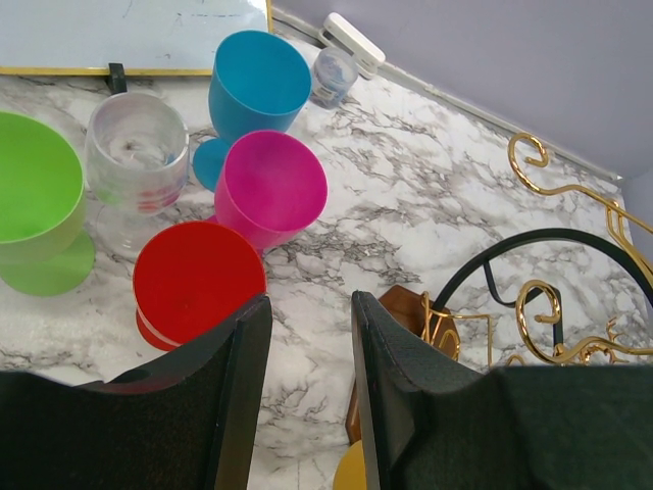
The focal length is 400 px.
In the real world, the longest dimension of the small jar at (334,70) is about 7.7 centimetres.
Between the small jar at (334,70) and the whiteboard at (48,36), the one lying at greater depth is the small jar.
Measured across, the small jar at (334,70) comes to 5.4 centimetres.
